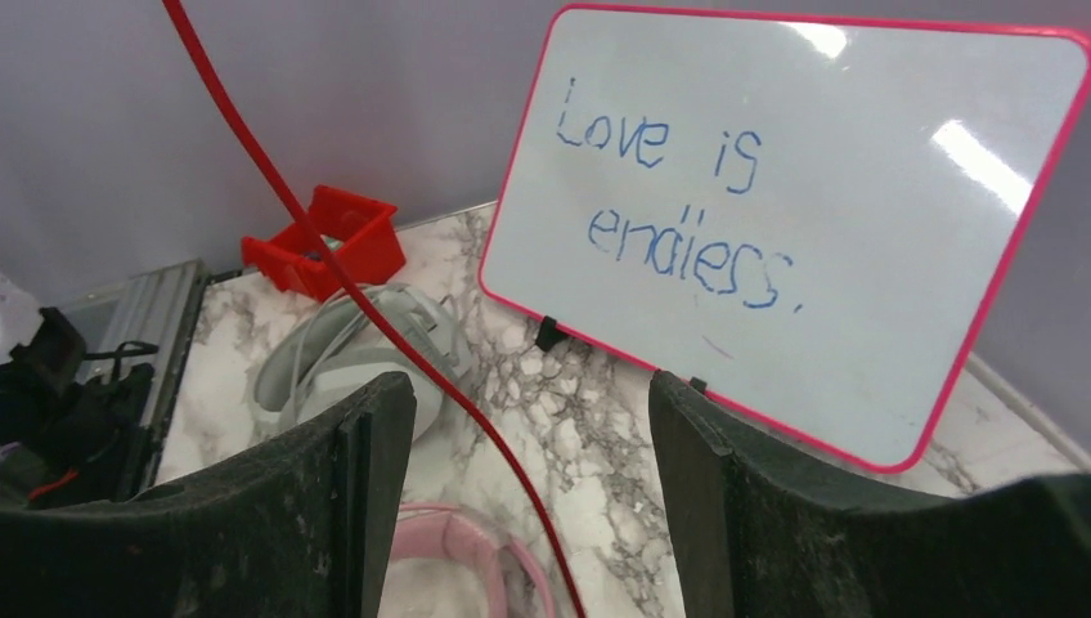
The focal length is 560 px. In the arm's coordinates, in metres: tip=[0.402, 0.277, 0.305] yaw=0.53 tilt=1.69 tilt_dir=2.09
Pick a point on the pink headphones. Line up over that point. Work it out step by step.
Pink headphones: pixel (444, 533)
Where the gripper would land: below the image
Offset right in the image ≈ -0.097 m
Offset up in the image ≈ 0.084 m
Image right, in the arm's axes = (cos(yaw), sin(yaw)) = (cos(0.53), sin(0.53)) = (0.863, 0.506)
Image up, in the arm's axes = (-sin(yaw), cos(yaw)) = (-0.506, 0.863)
Move = offset right × image right + offset up × image up = -0.097 × (0.863, 0.506) + 0.084 × (-0.506, 0.863) = (-0.126, 0.023) m
Target = tip + move = (0.402, 0.277) + (-0.126, 0.023) = (0.276, 0.300) m
Distance to move = √((-0.126)² + 0.023²) = 0.128 m
Already lined up (within 0.02 m)? 0.128 ≥ 0.02, so no
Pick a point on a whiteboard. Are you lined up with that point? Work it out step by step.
Whiteboard: pixel (779, 173)
Where the gripper would land: below the image
Offset right in the image ≈ 0.170 m
Offset up in the image ≈ 0.288 m
Image right, in the arm's axes = (cos(yaw), sin(yaw)) = (cos(0.53), sin(0.53)) = (0.863, 0.506)
Image up, in the arm's axes = (-sin(yaw), cos(yaw)) = (-0.506, 0.863)
Move = offset right × image right + offset up × image up = 0.170 × (0.863, 0.506) + 0.288 × (-0.506, 0.863) = (0.001, 0.335) m
Target = tip + move = (0.402, 0.277) + (0.001, 0.335) = (0.403, 0.612) m
Distance to move = √(0.001² + 0.335²) = 0.335 m
Lined up (within 0.02 m)? 0.335 ≥ 0.02, so no
